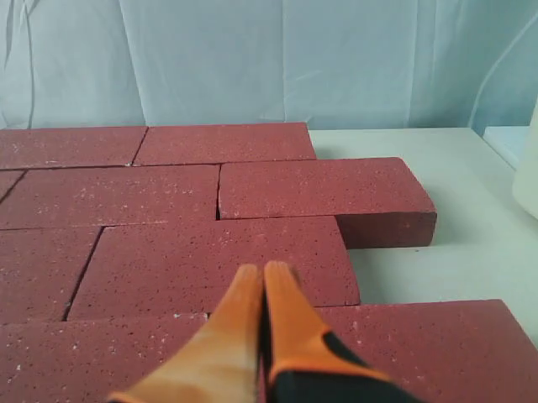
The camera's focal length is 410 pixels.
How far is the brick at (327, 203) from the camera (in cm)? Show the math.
True size ~ 23.0 cm
Endpoints: (220, 208), (430, 200)
Size in pixels = sqrt((430 - 220)**2 + (208 - 200)**2) = 210 px
Depth = focal length * true size / size in pixels = 410 * 23.0 / 210 = 44.9 cm
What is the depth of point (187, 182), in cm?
49.2
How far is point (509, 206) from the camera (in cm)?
52.8
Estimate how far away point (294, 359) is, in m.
0.071
